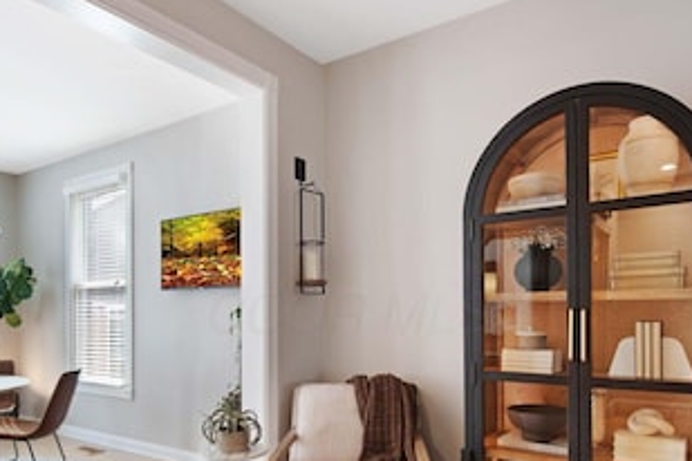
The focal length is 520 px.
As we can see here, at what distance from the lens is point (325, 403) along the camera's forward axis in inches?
97.1

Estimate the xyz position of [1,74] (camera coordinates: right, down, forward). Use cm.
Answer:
(-211, -90, 337)

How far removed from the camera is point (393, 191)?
2897 mm

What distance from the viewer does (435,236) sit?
8.87ft

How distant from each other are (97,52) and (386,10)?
1640 millimetres

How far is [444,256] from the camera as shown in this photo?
2653mm

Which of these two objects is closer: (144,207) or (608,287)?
(608,287)

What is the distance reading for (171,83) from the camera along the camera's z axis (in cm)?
354

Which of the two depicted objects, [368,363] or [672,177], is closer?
[672,177]

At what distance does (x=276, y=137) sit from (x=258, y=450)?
162 centimetres

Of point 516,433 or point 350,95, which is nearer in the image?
point 516,433

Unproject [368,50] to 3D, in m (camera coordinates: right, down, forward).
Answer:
(0.13, -0.98, 3.13)

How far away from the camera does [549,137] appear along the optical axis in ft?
6.95

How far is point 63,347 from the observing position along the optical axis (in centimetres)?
480

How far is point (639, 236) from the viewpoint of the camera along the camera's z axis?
6.28ft

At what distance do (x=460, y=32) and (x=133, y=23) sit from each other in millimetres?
1553

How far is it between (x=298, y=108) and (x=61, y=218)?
3.18 metres

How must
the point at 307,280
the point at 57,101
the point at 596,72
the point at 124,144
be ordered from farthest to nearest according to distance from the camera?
the point at 124,144
the point at 57,101
the point at 307,280
the point at 596,72

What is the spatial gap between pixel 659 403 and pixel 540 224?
80cm

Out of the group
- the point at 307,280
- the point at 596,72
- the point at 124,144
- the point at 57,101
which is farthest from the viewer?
the point at 124,144

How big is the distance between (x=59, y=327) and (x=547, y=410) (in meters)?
4.60

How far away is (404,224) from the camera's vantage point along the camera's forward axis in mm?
2819

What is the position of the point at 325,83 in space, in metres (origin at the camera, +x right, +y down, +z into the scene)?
(-0.12, -0.84, 3.31)
